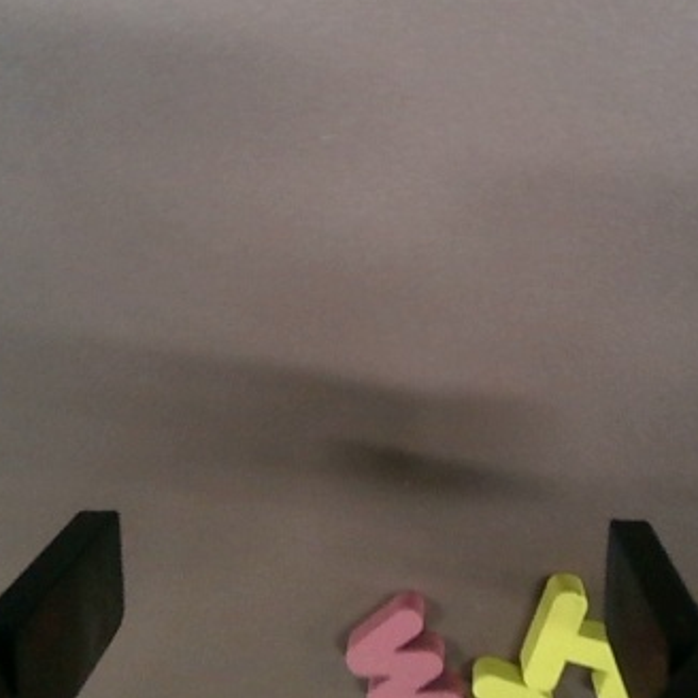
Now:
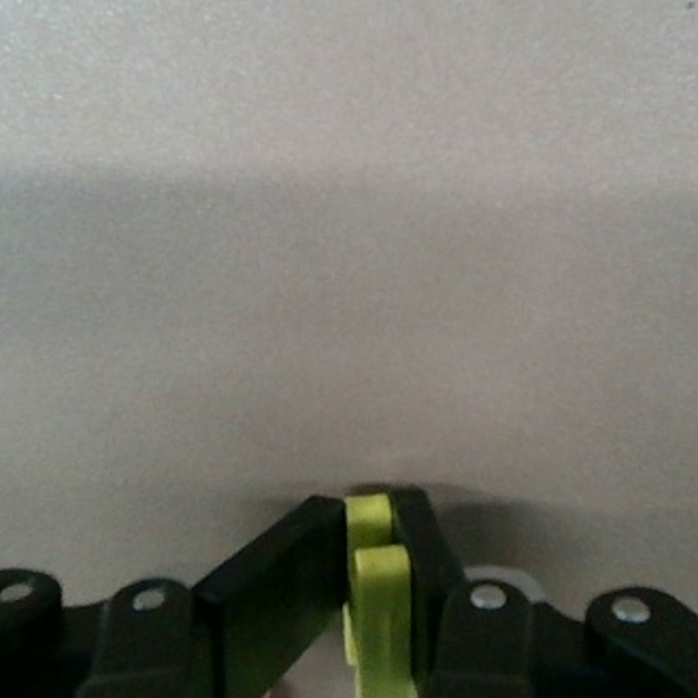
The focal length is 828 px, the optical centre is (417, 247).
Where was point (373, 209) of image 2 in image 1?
[584, 274]
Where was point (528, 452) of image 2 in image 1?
[660, 467]
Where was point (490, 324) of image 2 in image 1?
[653, 371]
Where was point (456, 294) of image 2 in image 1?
[633, 346]
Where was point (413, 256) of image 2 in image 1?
[607, 313]
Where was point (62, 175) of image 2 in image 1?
[342, 208]
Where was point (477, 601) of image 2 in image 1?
on the gripper
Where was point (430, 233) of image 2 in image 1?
[624, 298]
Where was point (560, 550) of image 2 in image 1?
[667, 540]
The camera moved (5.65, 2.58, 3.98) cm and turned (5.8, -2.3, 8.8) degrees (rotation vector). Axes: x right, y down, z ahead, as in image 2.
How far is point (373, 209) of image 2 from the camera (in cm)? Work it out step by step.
Match in image 1: (584, 274)
Lens distortion: small
With the camera's turn undone = (584, 274) rotated by (-5.8, 2.3, -8.8) degrees = (629, 330)
Shift in x = 629 - 373 = 256 px
Pixels from centre = 629 - 417 = 212 px
Depth = (focal length * move right - pixels from centre * move ahead) / shift = (828 * 5.65 - 212 * 3.98) / 256 = (4678.2 - 843.76) / 256 = 3834.44 / 256 = 15.0 cm
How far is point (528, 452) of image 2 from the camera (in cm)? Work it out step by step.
Match in image 1: (660, 467)
Lens distortion: small
With the camera's turn undone = (660, 467) rotated by (-5.8, 2.3, -8.8) degrees = (744, 518)
Shift in x = 744 - 528 = 216 px
Pixels from centre = 744 - 417 = 327 px
Depth = (focal length * move right - pixels from centre * move ahead) / shift = (828 * 5.65 - 327 * 3.98) / 216 = (4678.2 - 1301.46) / 216 = 3376.74 / 216 = 15.6 cm
